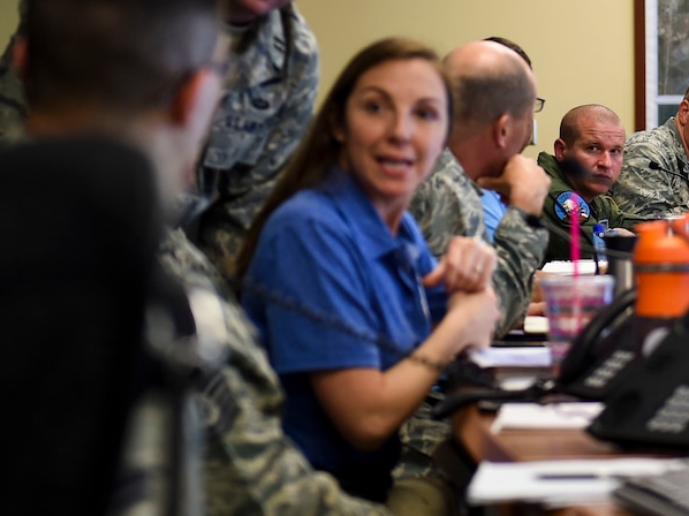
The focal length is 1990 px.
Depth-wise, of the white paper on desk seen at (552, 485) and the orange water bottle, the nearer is the white paper on desk.
